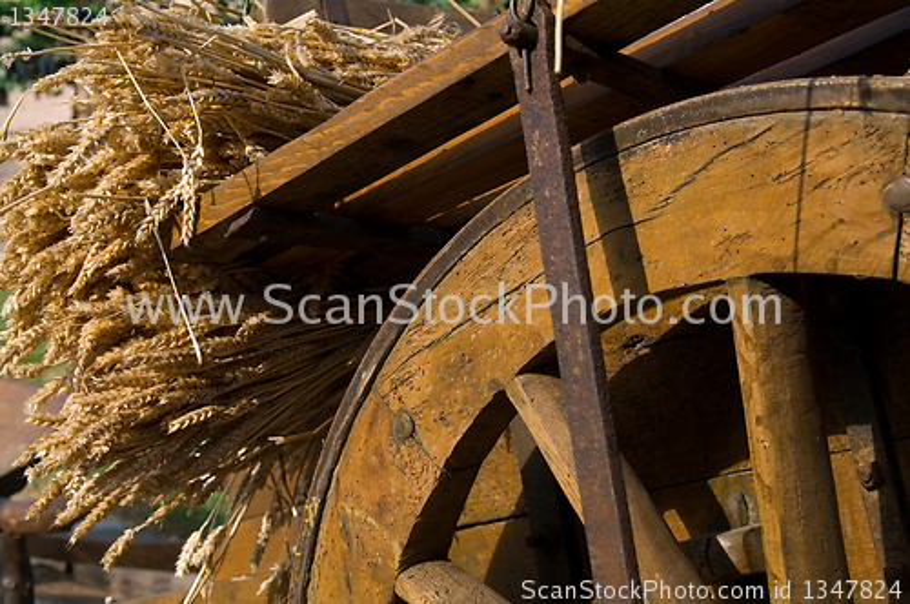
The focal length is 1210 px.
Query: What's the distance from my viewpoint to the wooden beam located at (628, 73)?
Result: around 1.51 m
